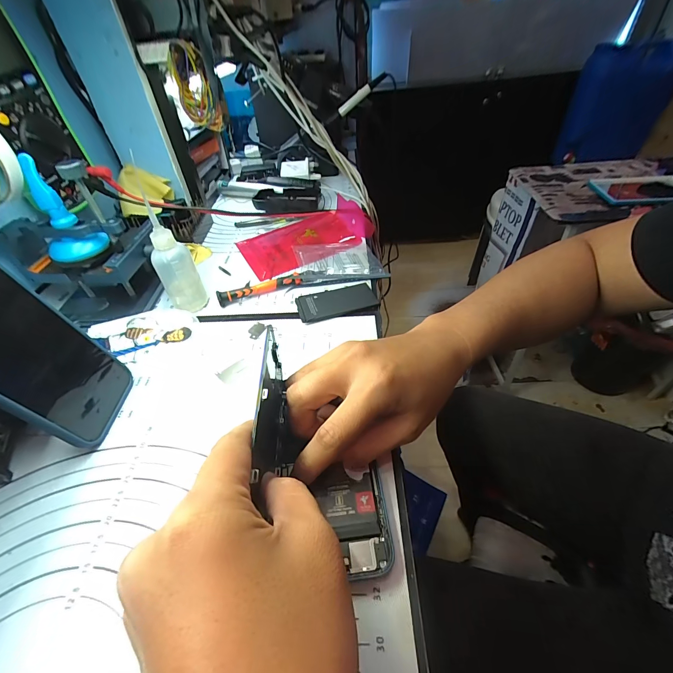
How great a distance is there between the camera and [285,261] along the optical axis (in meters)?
0.423

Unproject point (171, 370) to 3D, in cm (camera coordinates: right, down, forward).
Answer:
(-15.5, 3.2, 30.2)

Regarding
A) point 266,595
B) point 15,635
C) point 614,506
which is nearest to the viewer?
point 266,595

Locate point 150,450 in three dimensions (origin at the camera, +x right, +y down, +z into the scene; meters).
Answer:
(-0.142, 0.087, 0.246)

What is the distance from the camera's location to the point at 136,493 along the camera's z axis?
0.735ft

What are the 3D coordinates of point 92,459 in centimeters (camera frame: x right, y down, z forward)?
(-18.4, 9.2, 24.3)

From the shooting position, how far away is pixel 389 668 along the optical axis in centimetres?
15.8

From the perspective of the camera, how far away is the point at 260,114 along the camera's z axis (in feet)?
2.183

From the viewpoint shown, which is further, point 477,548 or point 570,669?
point 477,548

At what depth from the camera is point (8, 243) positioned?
308mm

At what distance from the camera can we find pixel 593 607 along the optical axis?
35.2 centimetres

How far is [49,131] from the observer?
1.060 feet

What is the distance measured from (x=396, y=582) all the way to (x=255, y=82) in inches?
29.50

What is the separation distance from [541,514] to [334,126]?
0.826 m

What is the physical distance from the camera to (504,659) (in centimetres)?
34.0

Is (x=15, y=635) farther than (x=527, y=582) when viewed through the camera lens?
No

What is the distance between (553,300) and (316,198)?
38.1 cm

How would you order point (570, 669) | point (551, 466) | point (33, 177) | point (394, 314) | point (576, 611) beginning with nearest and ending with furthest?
point (33, 177)
point (570, 669)
point (576, 611)
point (551, 466)
point (394, 314)

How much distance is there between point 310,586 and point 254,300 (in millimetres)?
305

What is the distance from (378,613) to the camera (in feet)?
0.568

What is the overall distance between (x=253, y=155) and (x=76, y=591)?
744 mm

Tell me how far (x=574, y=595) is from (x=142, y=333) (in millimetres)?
566

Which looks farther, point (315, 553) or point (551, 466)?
point (551, 466)
